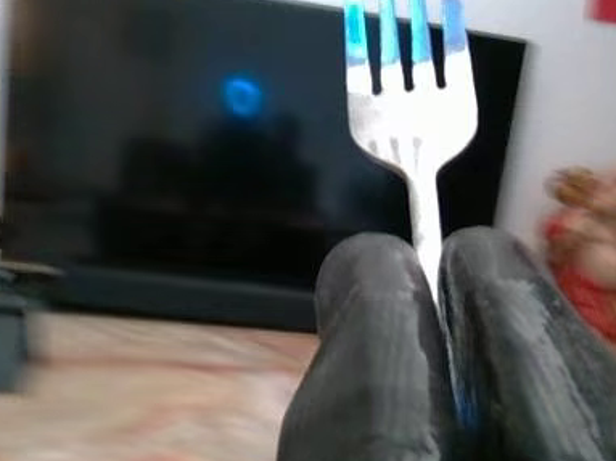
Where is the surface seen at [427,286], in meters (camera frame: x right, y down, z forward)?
(0.016, 0.008, 0.084)

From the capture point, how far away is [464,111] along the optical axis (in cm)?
12.0

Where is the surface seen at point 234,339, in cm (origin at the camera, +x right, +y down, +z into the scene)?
(-9.5, 14.2, 81.8)

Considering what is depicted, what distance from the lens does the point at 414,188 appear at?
114 millimetres

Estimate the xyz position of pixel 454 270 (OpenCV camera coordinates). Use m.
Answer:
(0.020, 0.006, 0.085)

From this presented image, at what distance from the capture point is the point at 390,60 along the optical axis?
0.421 ft

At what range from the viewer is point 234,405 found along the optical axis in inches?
23.58

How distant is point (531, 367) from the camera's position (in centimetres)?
6.2

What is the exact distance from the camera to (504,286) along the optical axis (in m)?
0.074

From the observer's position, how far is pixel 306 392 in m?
0.067

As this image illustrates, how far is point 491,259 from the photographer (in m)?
0.082

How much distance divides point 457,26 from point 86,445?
457mm

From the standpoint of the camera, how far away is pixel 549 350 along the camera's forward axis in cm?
6.3
